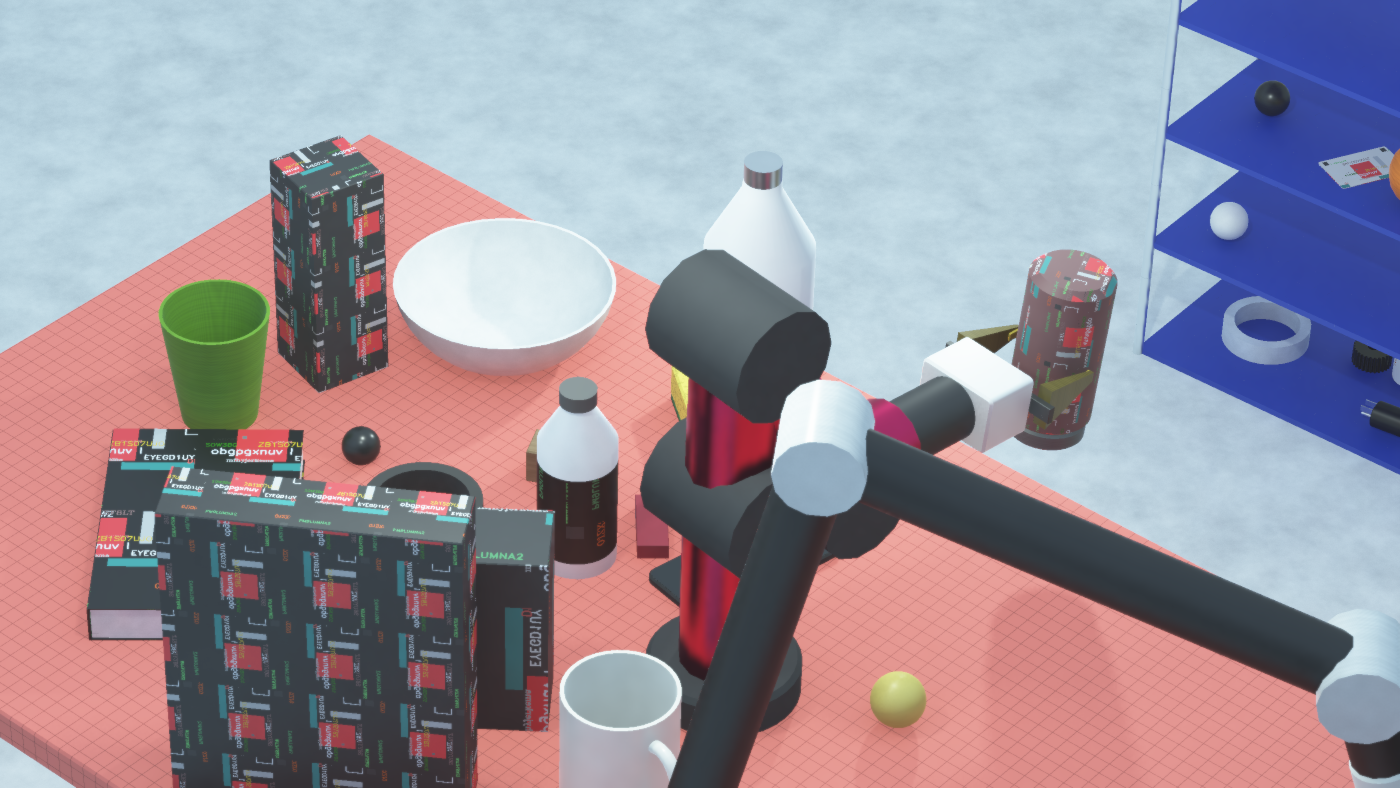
range to pixel (493, 171) (m): 5.11
estimated 3D distance, the jar at pixel (1064, 336) to the ball at pixel (898, 699) (m): 0.32
Euclidean pixel (472, 775)–the cup at pixel (216, 351) (m): 0.48
the ball at pixel (898, 699) range from camera (m): 3.18
farther one between the cup at pixel (216, 351) and pixel (364, 79): pixel (364, 79)
the jar at pixel (1064, 336) depth from viewpoint (m): 3.28
distance pixel (188, 489) to pixel (493, 171) (m): 2.15
